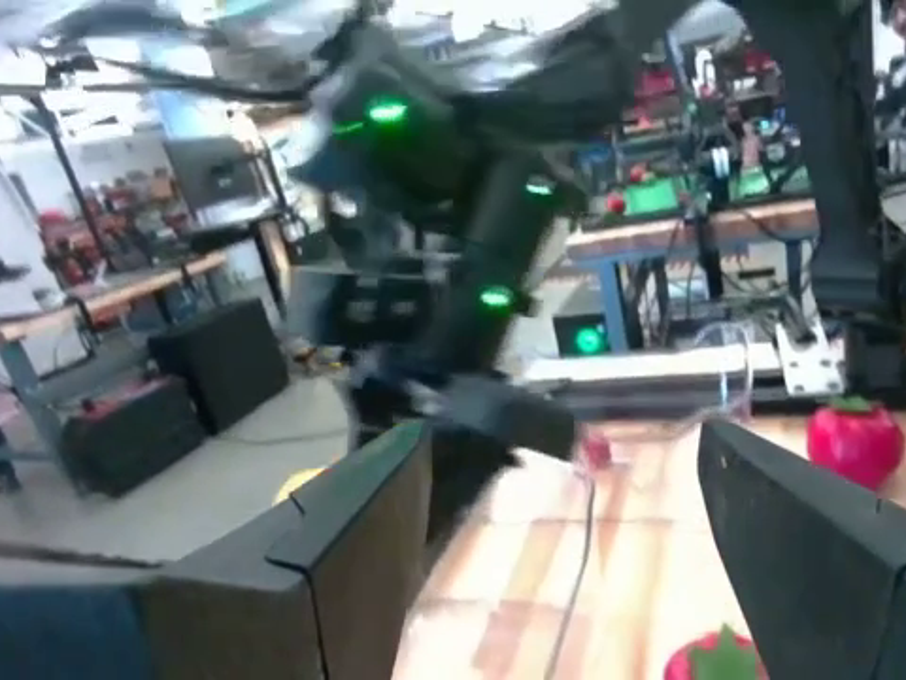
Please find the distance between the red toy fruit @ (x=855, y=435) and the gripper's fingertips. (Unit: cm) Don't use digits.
Forty-two centimetres.
